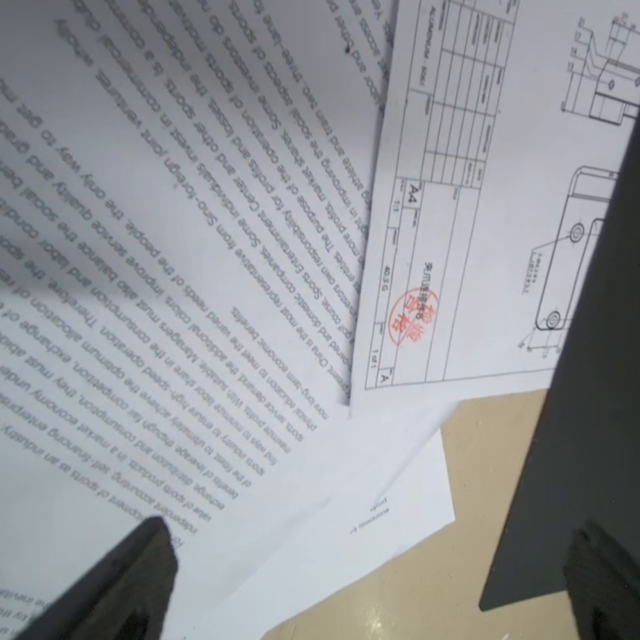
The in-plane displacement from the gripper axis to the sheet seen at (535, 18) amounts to 0.059 metres right and 0.103 metres up.
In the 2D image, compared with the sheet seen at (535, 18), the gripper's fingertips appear lower.
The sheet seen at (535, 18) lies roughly 0.170 metres from the fingertips.
